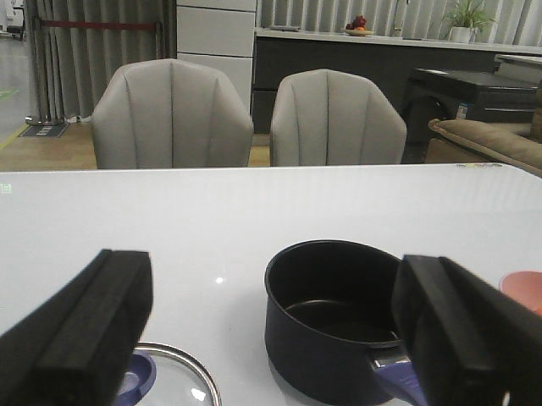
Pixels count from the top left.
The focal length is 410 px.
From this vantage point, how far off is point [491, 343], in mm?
75mm
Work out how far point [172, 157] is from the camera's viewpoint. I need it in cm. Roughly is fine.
139cm
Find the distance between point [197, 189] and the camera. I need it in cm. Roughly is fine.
83cm
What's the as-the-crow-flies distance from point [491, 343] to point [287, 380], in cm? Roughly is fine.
37cm
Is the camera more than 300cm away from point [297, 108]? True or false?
false
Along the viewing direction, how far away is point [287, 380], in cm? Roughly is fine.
41cm
